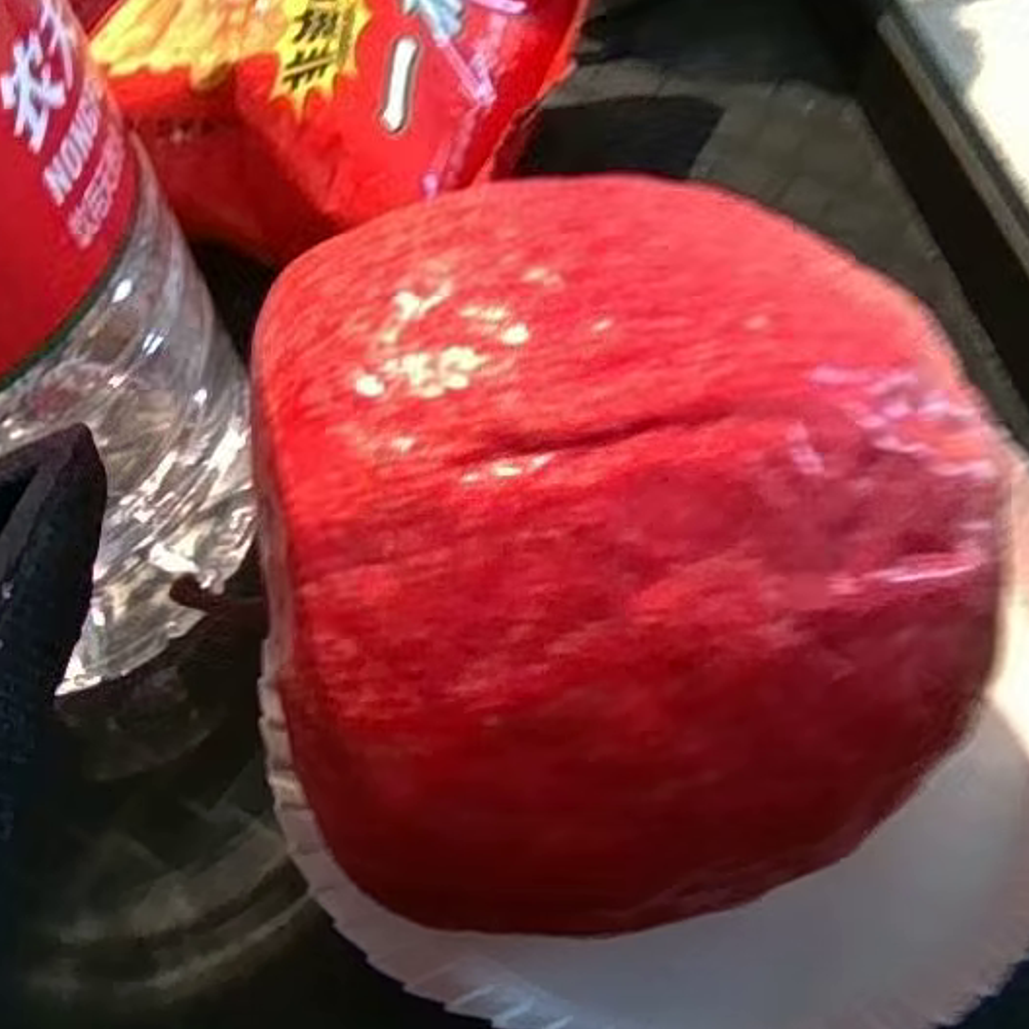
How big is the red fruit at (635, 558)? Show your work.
Actual size ≈ 7.2 cm
Opposite edges: (603, 178), (667, 921)
Size in the image = √((667 − 603)² + (921 − 178)²) = 746 px
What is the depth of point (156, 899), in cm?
16.4
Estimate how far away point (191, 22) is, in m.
0.195
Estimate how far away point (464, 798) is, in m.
0.108
